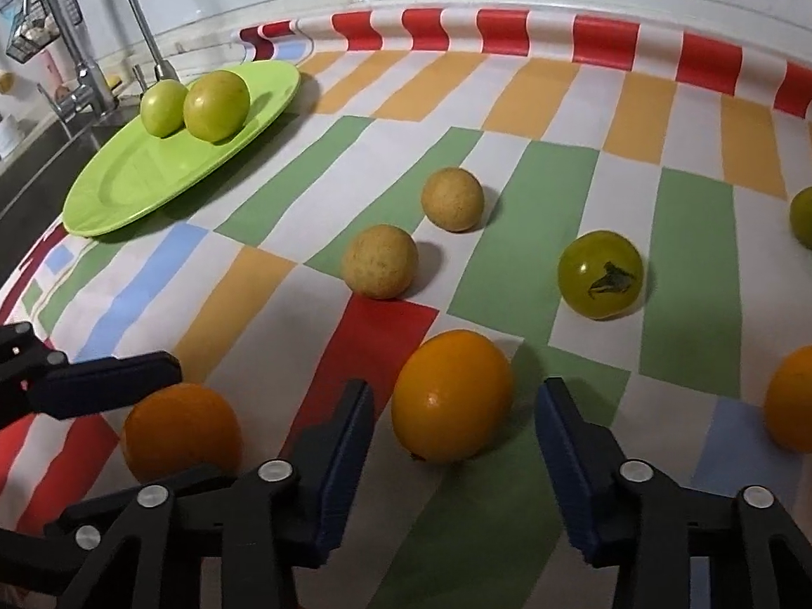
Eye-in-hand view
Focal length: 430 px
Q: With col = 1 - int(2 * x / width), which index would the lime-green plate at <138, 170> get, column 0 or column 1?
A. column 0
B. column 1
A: B
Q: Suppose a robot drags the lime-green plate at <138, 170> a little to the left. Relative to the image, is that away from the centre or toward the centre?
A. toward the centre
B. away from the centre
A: B
